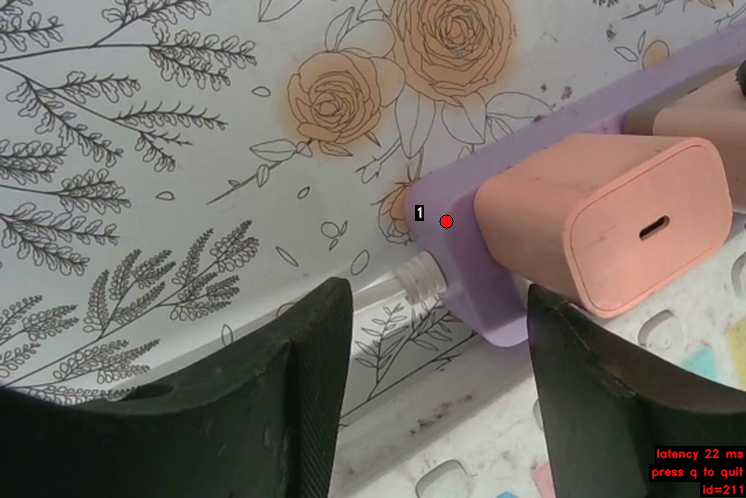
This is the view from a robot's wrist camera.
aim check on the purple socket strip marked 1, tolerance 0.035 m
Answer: yes
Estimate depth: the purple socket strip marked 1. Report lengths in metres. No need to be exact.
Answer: around 0.14 m
